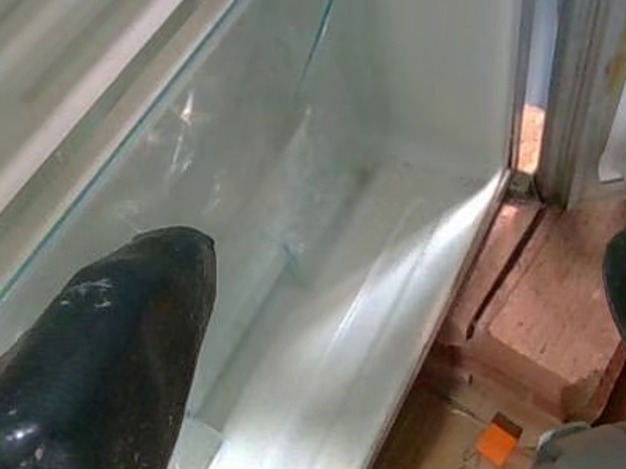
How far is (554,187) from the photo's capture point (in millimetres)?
450

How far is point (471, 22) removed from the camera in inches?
13.26

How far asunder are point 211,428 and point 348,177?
0.585 ft

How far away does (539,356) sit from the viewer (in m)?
0.44

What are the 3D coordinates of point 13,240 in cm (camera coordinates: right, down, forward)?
(-8.6, 0.2, 19.7)

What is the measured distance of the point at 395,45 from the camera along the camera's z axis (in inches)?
14.95

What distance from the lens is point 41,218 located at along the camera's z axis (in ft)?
0.67

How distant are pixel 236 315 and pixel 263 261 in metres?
0.03

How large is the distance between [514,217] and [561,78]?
0.502 feet

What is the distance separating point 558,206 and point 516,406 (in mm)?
190

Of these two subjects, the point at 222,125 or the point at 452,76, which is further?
the point at 452,76

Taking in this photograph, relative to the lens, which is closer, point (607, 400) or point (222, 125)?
point (222, 125)

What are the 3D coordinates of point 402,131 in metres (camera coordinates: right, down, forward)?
(0.061, -0.070, 0.439)

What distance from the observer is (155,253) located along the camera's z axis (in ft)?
0.28

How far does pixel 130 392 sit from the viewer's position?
71mm

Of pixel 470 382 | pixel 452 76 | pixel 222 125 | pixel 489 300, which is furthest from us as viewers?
pixel 470 382

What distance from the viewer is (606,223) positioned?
1.490 feet

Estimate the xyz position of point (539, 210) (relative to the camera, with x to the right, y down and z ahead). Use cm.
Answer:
(17.3, -1.8, 47.9)

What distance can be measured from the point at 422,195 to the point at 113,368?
0.38 meters

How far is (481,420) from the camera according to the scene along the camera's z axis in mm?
590

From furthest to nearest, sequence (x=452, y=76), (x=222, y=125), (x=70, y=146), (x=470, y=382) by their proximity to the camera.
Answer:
(x=470, y=382), (x=452, y=76), (x=222, y=125), (x=70, y=146)

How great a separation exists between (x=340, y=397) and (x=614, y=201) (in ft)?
0.80

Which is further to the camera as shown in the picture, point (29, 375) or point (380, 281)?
point (380, 281)
